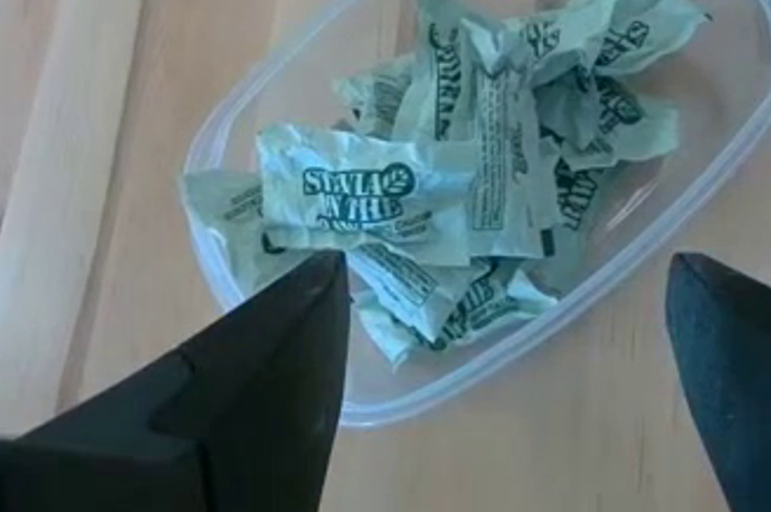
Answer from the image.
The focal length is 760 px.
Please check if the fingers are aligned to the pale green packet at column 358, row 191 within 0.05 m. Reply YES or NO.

YES

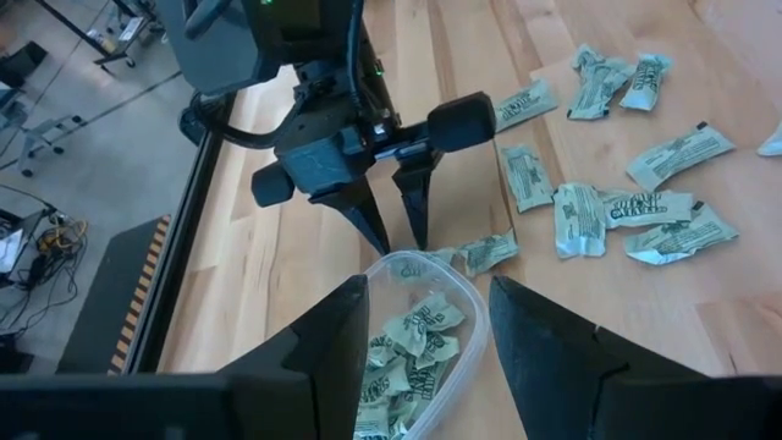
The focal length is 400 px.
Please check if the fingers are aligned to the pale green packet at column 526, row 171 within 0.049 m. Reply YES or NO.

NO

